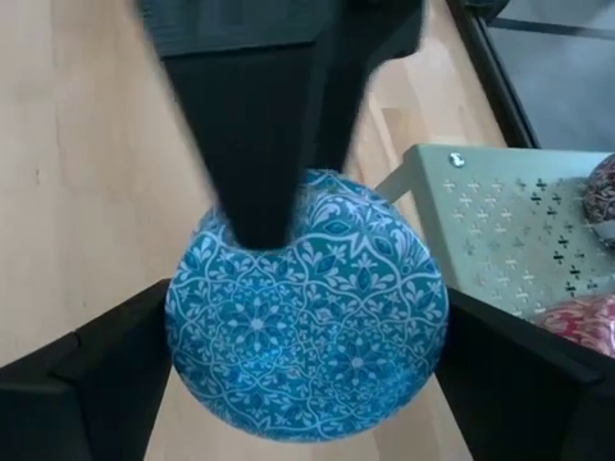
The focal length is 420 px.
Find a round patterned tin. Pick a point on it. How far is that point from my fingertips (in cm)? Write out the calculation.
Where the fingertips would meet: pixel (304, 299), depth ≈ 10.9 cm
Round patterned tin: pixel (308, 320), depth ≈ 8.6 cm
Forward = object depth - fingertip depth = 8.6 - 10.9 = -2.3 cm
Right of the fingertips ≈ -0.1 cm
Down from the fingertips ≈ 0.1 cm
Total distance = sqrt(forward^2 + right^2 + down^2) = sqrt((-2.3)^2 + (-0.1)^2 + 0.1^2) = 2.3 cm
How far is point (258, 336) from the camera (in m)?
0.087
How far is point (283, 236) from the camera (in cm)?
8.1
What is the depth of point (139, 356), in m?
0.079
